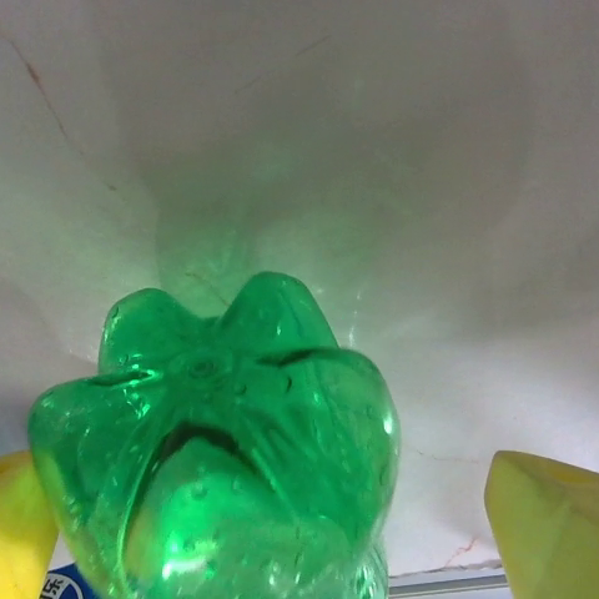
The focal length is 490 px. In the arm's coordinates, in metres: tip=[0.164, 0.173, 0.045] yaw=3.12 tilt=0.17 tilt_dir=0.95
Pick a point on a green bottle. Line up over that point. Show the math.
Green bottle: at (220, 467)
Spot straight below the gripper: (289, 363)
Gap right in the image ≈ -0.007 m
Gap up in the image ≈ 0.020 m (as if seen from straight overhead; perspective puts the point's pixel below the landing spot)
Image right, in the arm's axes = (cos(yaw), sin(yaw)) = (cos(3.12), sin(3.12)) = (-1.000, 0.022)
Image up, in the arm's axes = (-sin(yaw), cos(yaw)) = (-0.022, -1.000)
Move = gap right × image right + gap up × image up = -0.007 × (-1.000, 0.022) + 0.020 × (-0.022, -1.000) = (0.007, -0.020) m
Goal = tip + move = (0.164, 0.173) + (0.007, -0.020) = (0.171, 0.153) m
Distance to move = √(0.007² + (-0.020)²) = 0.021 m
Lined up to begin with (within 0.02 m)? 0.021 ≥ 0.02, so no
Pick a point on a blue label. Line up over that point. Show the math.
Blue label: at (65, 579)
Spot straight below the gripper: (289, 363)
Gap right in the image ≈ -0.069 m
Gap up in the image ≈ -0.082 m
Image right, in the arm's axes = (cos(yaw), sin(yaw)) = (cos(3.12), sin(3.12)) = (-1.000, 0.022)
Image up, in the arm's axes = (-sin(yaw), cos(yaw)) = (-0.022, -1.000)
Move = gap right × image right + gap up × image up = -0.069 × (-1.000, 0.022) + (-0.082) × (-0.022, -1.000) = (0.071, 0.080) m
Goal = tip + move = (0.164, 0.173) + (0.071, 0.080) = (0.235, 0.253) m
Distance to move = √(0.071² + 0.080²) = 0.107 m
Lined up to begin with (within 0.02 m)? 0.107 ≥ 0.02, so no
